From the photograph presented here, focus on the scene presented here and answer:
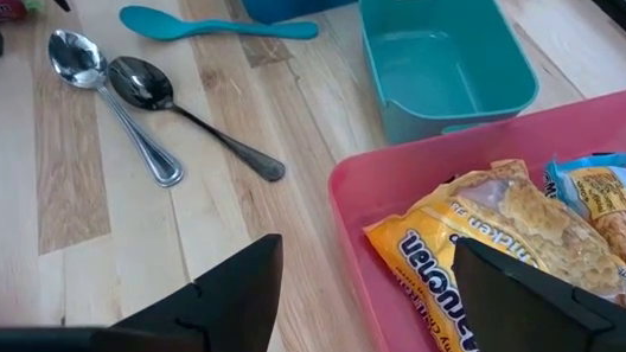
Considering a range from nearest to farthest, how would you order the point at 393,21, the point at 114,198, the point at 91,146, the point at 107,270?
the point at 107,270
the point at 114,198
the point at 91,146
the point at 393,21

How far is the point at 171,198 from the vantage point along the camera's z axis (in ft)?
0.927

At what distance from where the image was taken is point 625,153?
9.75 inches

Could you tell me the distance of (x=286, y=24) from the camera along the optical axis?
37.0 centimetres

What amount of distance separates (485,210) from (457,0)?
0.654 feet

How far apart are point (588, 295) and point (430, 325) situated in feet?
0.548

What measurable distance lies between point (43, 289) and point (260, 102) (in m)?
0.199

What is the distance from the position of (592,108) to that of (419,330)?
180mm

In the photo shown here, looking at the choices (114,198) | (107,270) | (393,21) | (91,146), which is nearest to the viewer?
(107,270)

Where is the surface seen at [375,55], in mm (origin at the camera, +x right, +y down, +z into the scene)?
(57, -109, 350)

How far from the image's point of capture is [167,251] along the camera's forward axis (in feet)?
0.860

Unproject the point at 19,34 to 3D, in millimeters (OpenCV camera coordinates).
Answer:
(-269, -129, 371)

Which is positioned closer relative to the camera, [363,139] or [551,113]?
[551,113]

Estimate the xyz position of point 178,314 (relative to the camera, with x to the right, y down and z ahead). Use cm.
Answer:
(-2.2, 2.3, 6.4)

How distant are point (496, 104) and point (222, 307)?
0.943 ft

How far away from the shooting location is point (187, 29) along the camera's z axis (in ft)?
1.197

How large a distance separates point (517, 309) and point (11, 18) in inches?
18.56

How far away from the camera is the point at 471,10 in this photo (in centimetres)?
31.8

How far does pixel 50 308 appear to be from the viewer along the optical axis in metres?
0.245

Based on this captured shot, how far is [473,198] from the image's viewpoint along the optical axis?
235 millimetres

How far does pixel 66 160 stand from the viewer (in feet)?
0.987

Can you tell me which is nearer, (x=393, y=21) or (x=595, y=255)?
(x=595, y=255)
